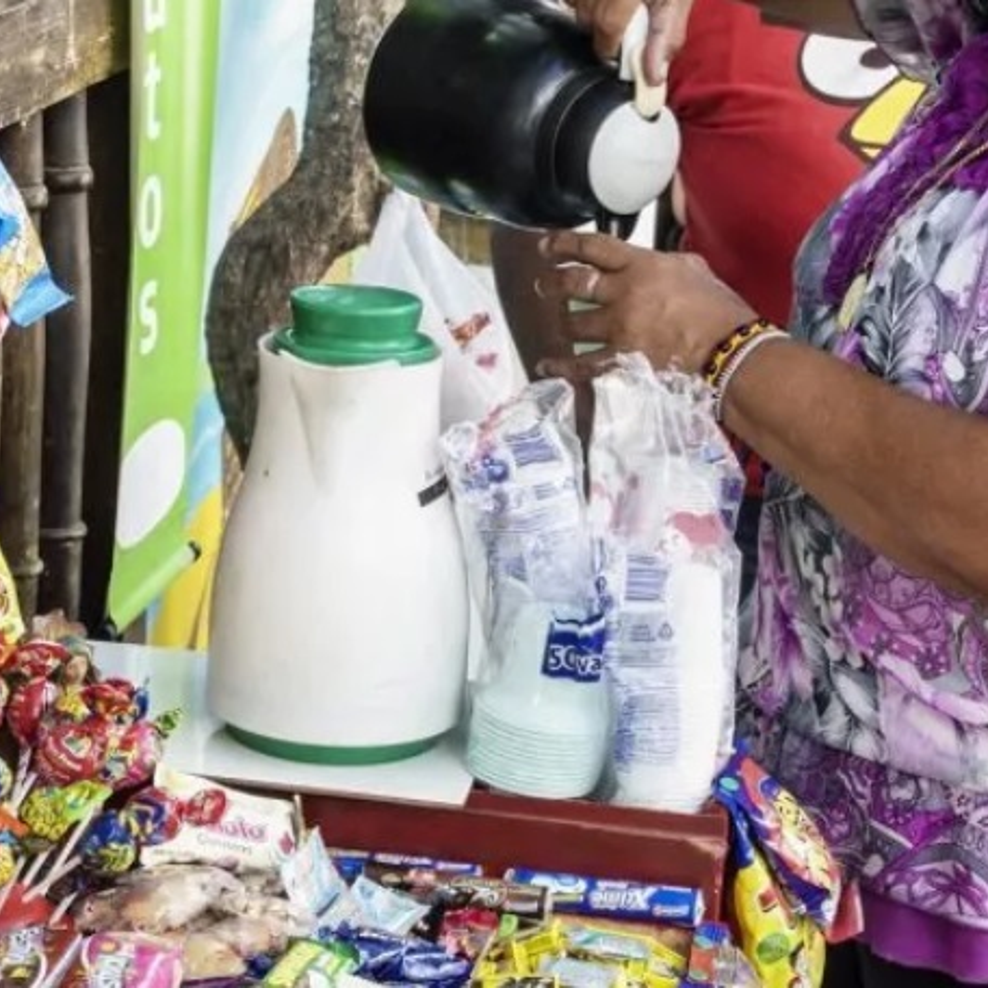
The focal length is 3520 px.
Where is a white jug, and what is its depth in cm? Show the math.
Location: (343, 542)
Opposite edges: (334, 763), (356, 287)
Size in the image = sqrt((356 - 334)**2 + (763 - 287)**2) = 477 px
Physical size ~ 29.7 cm
Distance = focal length * physical size / size in the image = 3520 * 29.7 / 477 = 219.2 cm
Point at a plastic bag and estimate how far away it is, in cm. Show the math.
Location: (668, 581)
Opposite edges: (642, 360), (677, 811)
Size in the image = sqrt((677 - 642)**2 + (811 - 360)**2) = 452 px
Physical size ~ 28.1 cm
Distance = focal length * physical size / size in the image = 3520 * 28.1 / 452 = 218.8 cm
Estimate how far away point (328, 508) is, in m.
2.182
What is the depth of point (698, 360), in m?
2.230
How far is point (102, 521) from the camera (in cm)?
321.5
